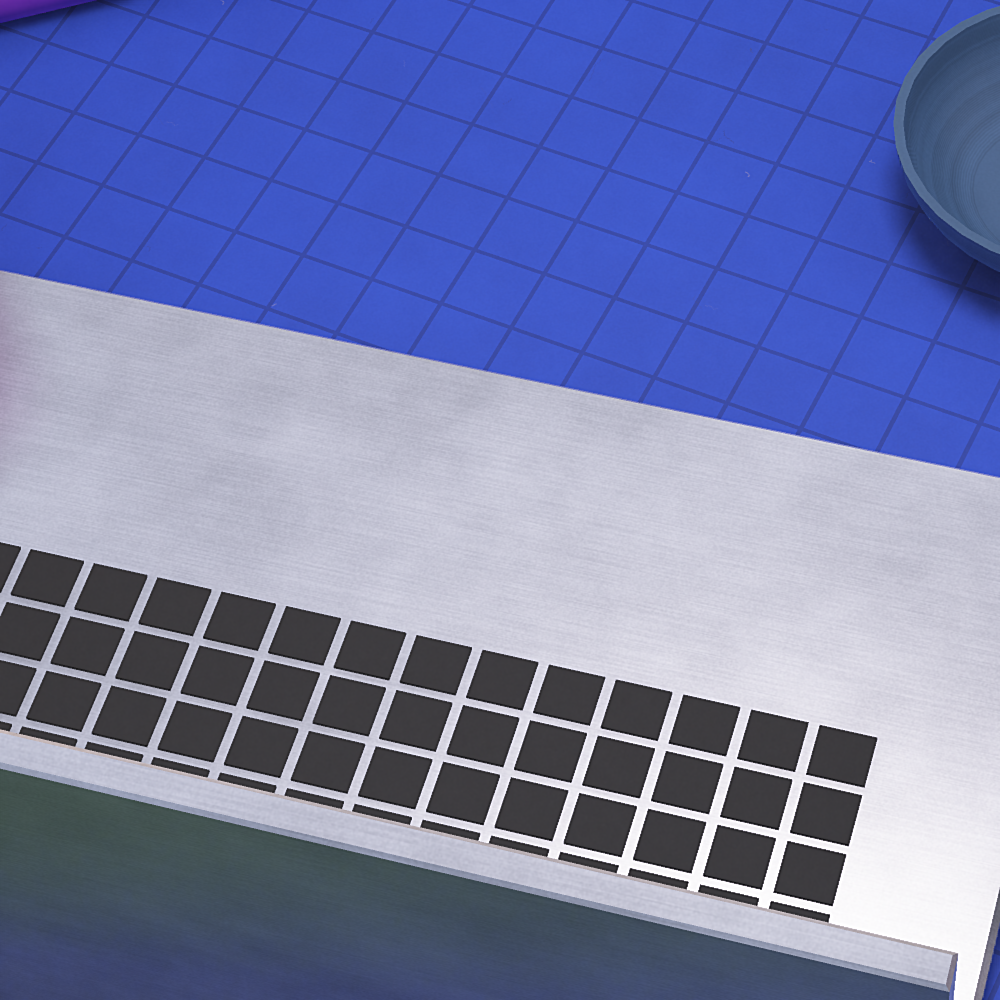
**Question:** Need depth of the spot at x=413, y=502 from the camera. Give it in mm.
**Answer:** 1006

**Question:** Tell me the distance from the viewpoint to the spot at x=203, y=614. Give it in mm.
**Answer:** 984

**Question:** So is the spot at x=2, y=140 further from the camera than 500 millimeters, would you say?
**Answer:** yes

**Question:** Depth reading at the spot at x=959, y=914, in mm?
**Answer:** 920

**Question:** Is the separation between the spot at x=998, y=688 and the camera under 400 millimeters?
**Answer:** no

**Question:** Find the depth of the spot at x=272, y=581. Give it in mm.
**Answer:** 990

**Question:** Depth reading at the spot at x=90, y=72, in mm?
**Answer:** 1129

